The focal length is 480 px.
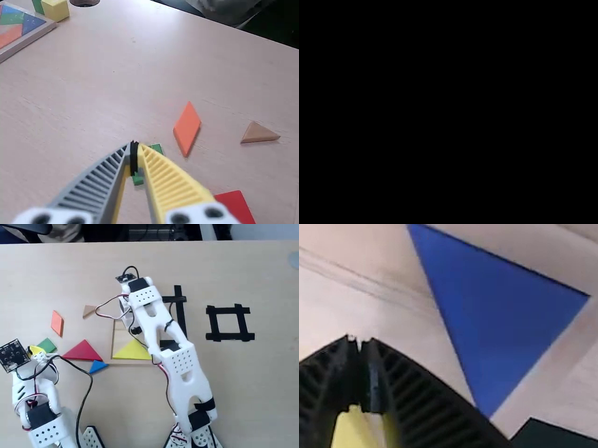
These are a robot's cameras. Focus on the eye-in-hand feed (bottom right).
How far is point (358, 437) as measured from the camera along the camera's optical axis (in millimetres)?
151

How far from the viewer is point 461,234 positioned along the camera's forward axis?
11.5cm

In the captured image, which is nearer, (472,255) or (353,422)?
(472,255)

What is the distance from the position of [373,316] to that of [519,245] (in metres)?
0.04

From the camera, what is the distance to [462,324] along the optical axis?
13.0cm

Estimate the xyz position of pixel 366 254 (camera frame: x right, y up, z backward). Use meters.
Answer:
(-0.021, 0.021, -0.119)

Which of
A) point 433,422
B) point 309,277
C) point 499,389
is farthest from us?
point 499,389

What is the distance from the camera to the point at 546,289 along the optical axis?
0.12 m

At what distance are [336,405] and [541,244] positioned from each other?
0.203ft

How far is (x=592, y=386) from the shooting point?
0.15 meters

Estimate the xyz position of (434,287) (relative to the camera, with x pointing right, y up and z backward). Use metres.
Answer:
(-0.003, 0.012, -0.123)

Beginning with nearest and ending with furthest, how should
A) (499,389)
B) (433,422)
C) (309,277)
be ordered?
(433,422), (309,277), (499,389)

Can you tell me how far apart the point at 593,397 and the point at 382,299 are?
7.2 centimetres

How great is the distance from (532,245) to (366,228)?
0.131ft

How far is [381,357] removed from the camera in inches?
4.69

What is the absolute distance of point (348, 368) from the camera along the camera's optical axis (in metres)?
0.12

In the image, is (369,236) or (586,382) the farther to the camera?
(586,382)

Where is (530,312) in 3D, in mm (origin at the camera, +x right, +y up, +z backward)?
(21, 6, -128)

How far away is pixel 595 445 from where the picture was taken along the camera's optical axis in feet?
0.55

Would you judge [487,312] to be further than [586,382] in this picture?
No

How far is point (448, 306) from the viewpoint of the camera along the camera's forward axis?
0.13m

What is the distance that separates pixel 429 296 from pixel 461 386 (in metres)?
0.03
